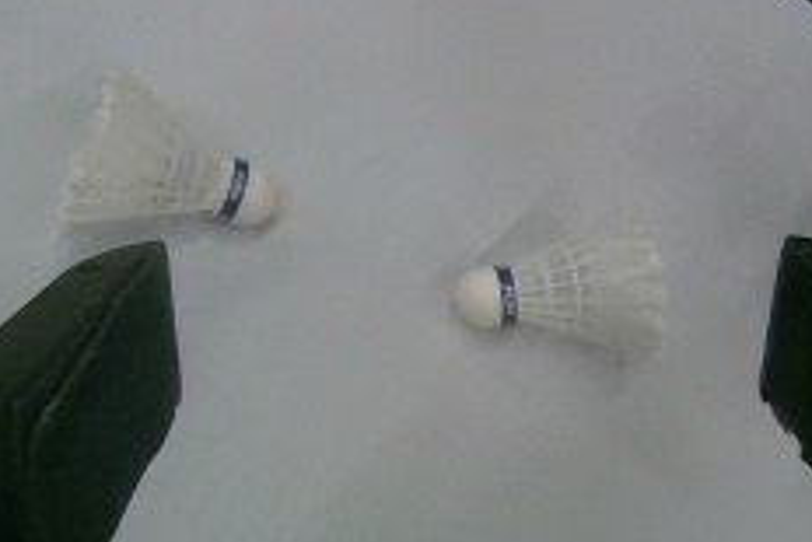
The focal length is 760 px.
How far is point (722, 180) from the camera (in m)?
0.405
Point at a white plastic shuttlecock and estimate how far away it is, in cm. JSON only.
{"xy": [582, 291], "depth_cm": 30.3}
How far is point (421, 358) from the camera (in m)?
0.312
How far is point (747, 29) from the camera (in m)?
0.467
